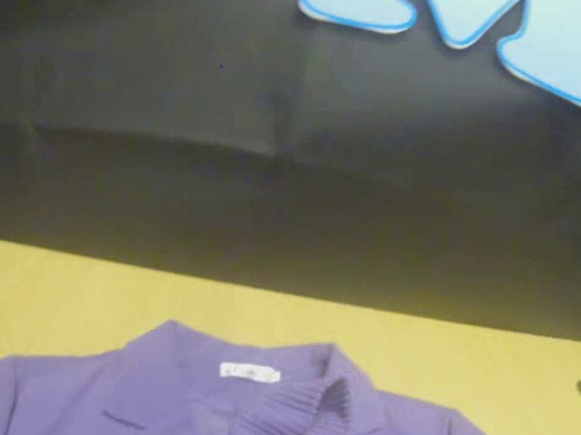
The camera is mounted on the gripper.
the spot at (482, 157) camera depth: 39.6 cm
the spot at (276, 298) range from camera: 44.7 cm
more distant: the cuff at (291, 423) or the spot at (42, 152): The spot at (42, 152)
